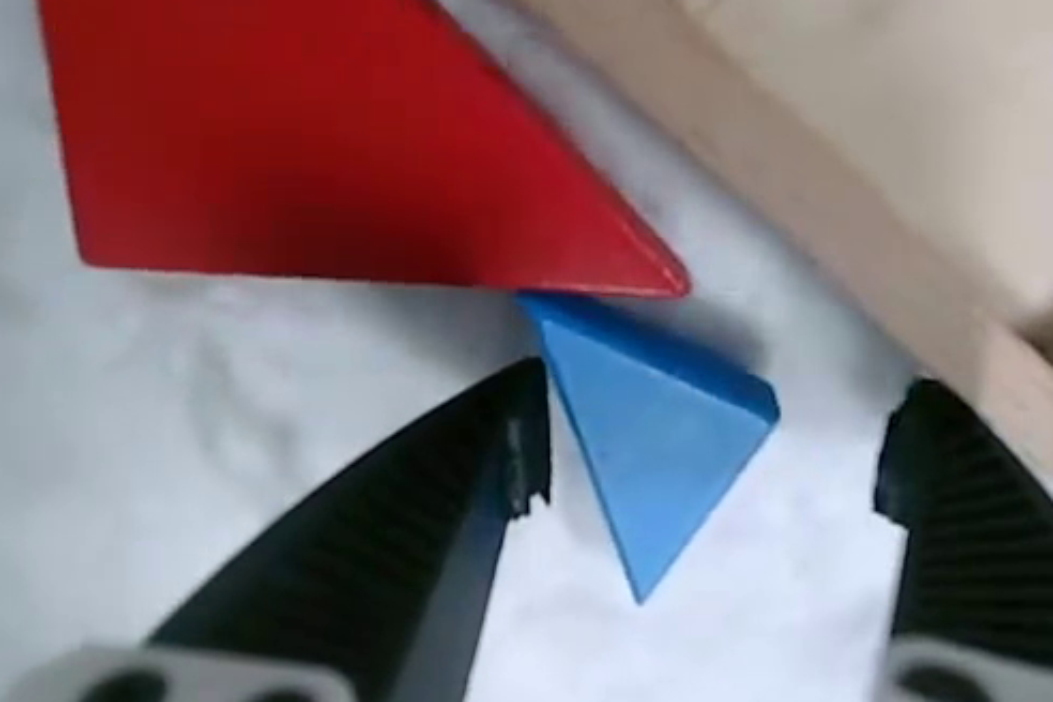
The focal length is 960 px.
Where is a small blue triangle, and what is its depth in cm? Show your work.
Location: (653, 418)
Endpoints: (580, 449), (761, 378)
Size in the image = √((761 − 580)² + (449 − 378)²) = 194 px
True size ≈ 2.4 cm
Distance from the camera = focal length × true size ÷ size in the image = 960 × 2.4 ÷ 194 = 11.9 cm
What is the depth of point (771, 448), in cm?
12.6
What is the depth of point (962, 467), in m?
0.104
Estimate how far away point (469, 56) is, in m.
0.100
